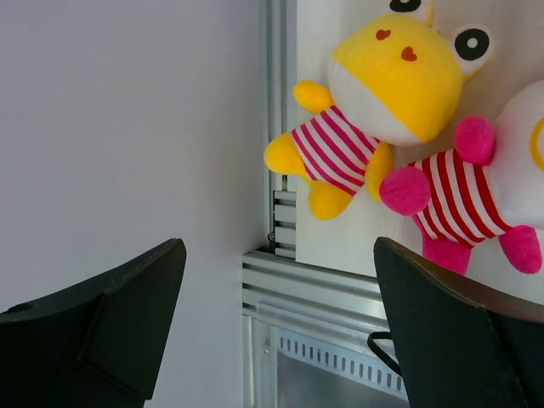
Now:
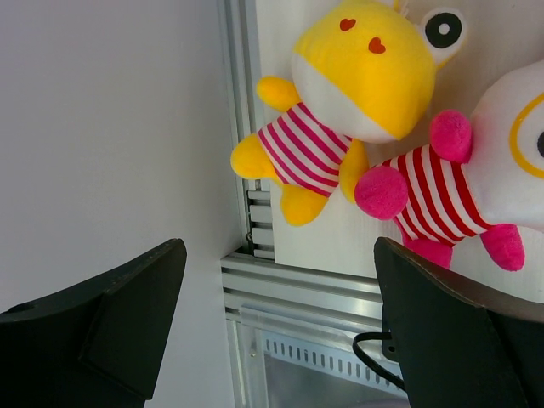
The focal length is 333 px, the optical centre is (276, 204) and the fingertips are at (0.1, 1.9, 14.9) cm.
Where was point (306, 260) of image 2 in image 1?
[326, 258]
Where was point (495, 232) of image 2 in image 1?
[513, 234]
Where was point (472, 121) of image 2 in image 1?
[495, 125]
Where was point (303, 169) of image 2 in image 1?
[332, 166]
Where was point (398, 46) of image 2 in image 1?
[428, 55]
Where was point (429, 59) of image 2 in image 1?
[457, 69]
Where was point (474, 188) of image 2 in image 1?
[495, 189]
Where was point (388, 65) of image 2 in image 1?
[418, 72]
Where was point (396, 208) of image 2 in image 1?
[418, 204]
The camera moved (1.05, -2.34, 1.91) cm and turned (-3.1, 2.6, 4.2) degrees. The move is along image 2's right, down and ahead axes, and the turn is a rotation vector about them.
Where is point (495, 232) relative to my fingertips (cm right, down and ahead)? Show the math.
Same point in image 1: (513, 234)
Lens distortion: small
With the camera's turn undone = (513, 234) rotated by (3.1, -2.6, -4.2) degrees = (491, 199)
Disparity in y = 199 − 232 = -33 px
Pixels from centre = 199 − 204 = -5 px
Depth = (focal length × move down − pixels from centre × move ahead) / disparity = (333 × (-2.34) − (-5) × 1.91) / (-33) = (-779.22 − (-9.55)) / (-33) = -769.67 / (-33) = 23.3 cm
Right of the camera ≈ 15.5 cm
Down from the camera ≈ 2.0 cm
Offset = (right, down, depth) − fingertips = (15.5, 2.0, 23.3) − (0.1, 1.9, 14.9) = (15.4, 0.1, 8.4) cm
Would closing now pinch that exact spot? no
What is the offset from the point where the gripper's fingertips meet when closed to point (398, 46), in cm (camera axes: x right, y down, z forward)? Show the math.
Same point in image 1: (428, 55)
Lens distortion: small
With the camera's turn undone = (428, 55) rotated by (3.1, -2.6, -4.2) degrees = (402, 26)
Disparity in y = 26 − 46 = -20 px
Pixels from centre = 26 − 204 = -178 px
Depth = (focal length × move down − pixels from centre × move ahead) / disparity = (333 × (-2.34) − (-178) × 1.91) / (-20) = (-779.22 − (-339.98)) / (-20) = -439.24 / (-20) = 22.0 cm
Right of the camera = (x − centre x) × depth / focal length = (398 − 276) × 22.0 / 333 = 8.1 cm
Down from the camera = (y − centre y) × depth / focal length = (46 − 204) × 22.0 / 333 = -10.4 cm
Offset = (right, down, depth) − fingertips = (8.1, -10.4, 22.0) − (0.1, 1.9, 14.9) = (8.0, -12.3, 7.1) cm
Would closing now pinch that exact spot? no
